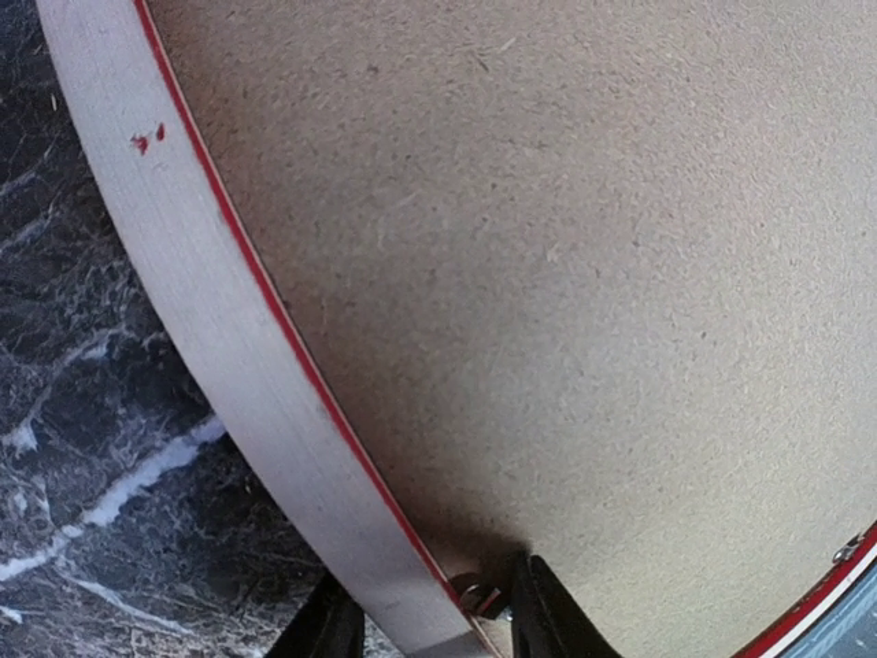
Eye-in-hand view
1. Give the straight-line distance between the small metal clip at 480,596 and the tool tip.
0.012 m
